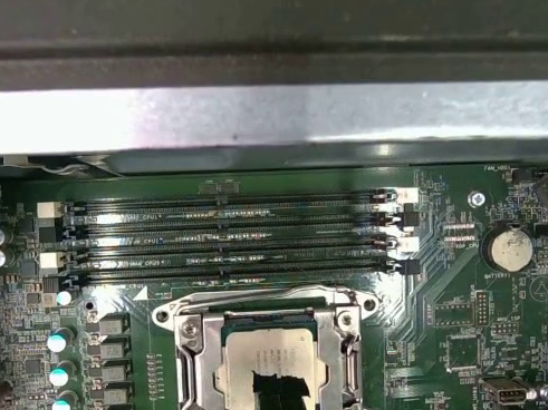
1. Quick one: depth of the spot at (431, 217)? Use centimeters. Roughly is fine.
~21 cm.
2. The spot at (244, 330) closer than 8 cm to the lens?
No.
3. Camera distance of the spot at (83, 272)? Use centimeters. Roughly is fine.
~19 cm.
